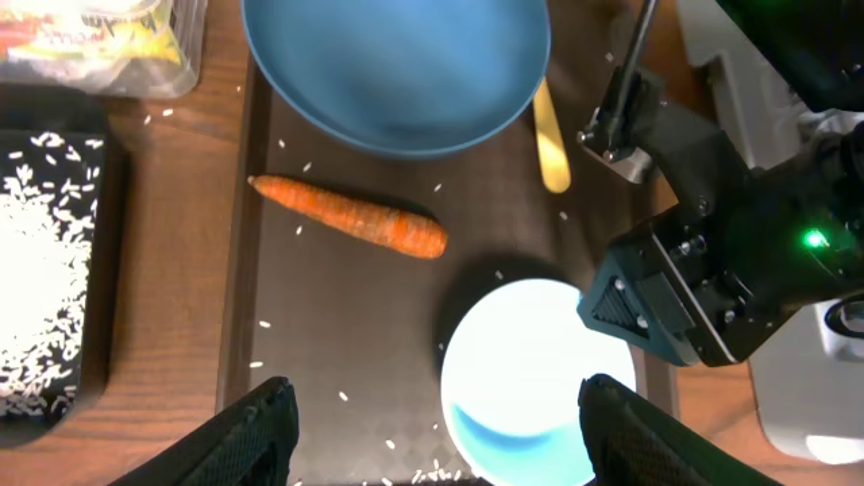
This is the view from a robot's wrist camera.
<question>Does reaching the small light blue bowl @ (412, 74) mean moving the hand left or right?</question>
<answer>left</answer>
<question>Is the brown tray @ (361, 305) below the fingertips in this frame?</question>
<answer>no</answer>
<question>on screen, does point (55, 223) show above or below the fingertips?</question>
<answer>above</answer>
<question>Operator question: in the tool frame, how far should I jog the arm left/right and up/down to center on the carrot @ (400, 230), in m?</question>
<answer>0.021 m to the left, 0.042 m down</answer>
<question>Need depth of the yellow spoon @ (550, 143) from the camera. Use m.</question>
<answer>approx. 0.331 m</answer>
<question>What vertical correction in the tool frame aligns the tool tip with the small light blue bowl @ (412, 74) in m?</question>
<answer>0.041 m up</answer>
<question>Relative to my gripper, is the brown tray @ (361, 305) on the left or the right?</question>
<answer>left</answer>
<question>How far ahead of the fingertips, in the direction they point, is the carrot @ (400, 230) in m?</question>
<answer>approx. 0.181 m</answer>
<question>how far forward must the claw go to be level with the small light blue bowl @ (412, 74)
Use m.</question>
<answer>approx. 0.279 m</answer>
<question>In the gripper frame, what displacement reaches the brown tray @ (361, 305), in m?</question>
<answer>0.048 m to the left, 0.090 m down, 0.169 m forward</answer>
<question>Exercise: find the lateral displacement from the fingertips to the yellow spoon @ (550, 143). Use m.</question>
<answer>0.087 m to the right</answer>
